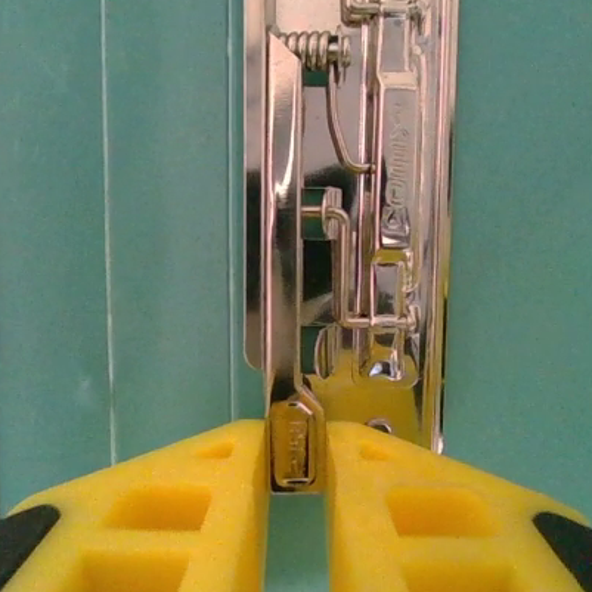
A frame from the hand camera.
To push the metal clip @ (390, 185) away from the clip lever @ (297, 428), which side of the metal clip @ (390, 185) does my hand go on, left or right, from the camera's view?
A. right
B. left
B
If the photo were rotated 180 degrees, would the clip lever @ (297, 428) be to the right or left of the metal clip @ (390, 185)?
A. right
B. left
A
